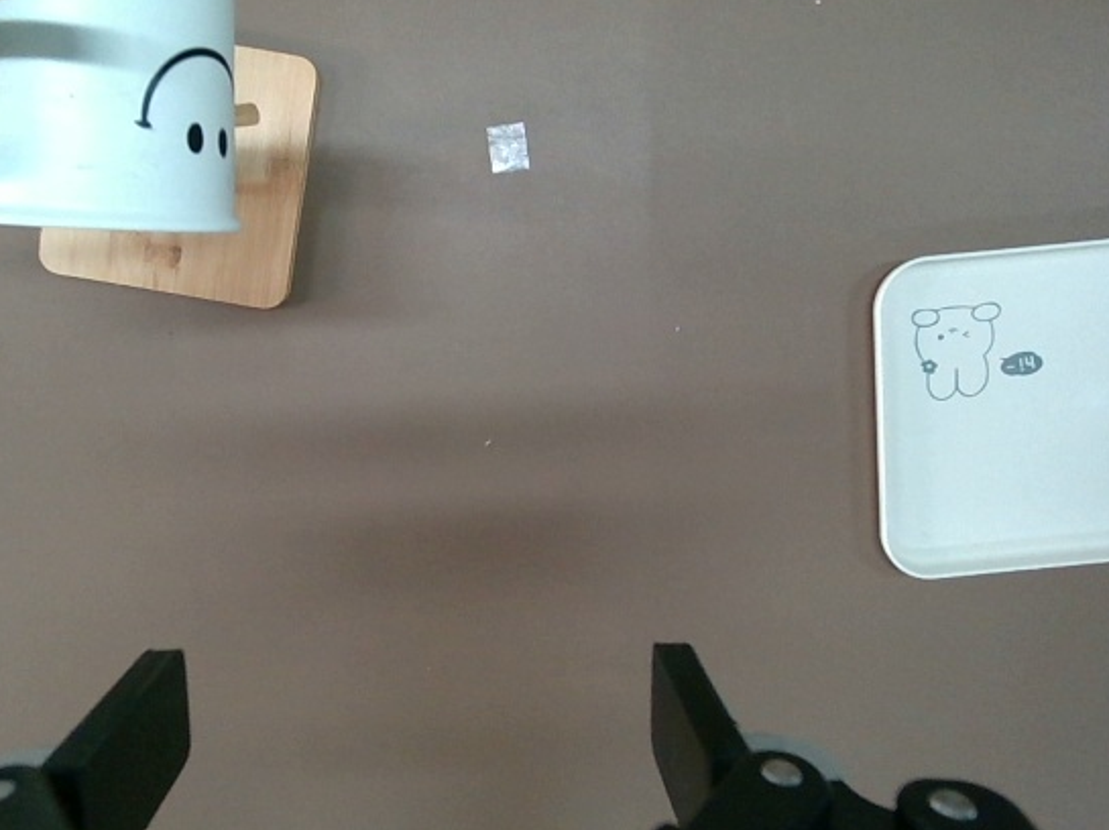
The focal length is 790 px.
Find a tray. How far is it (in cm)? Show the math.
Location: (994, 342)
Opposite edges: (997, 251), (997, 570)
Apparent span = 570 - 251 = 319 px
True span: about 21.8 cm
Distance from the camera = focal length * true span / apparent span = 790 * 21.8 / 319 = 54.0 cm
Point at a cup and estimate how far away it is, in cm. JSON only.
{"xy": [82, 88], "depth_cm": 22.0}
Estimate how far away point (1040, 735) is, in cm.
55.7
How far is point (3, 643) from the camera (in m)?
0.539
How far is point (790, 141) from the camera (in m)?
0.505
